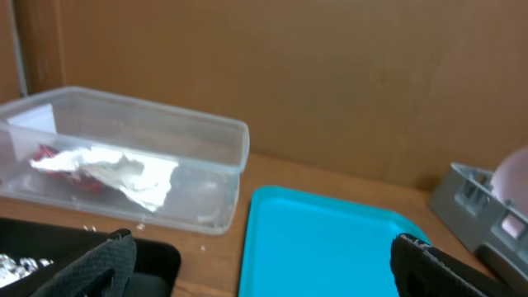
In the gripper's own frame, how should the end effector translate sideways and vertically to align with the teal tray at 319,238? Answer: Right 8.4 centimeters, down 23.0 centimeters.
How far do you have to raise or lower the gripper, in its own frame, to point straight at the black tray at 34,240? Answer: Down 12.8 centimeters.
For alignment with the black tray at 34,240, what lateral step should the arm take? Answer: Left 23.2 centimeters.
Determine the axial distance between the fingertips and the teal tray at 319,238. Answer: About 23.8 centimeters.
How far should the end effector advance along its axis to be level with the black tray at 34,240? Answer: About 12.8 centimeters.
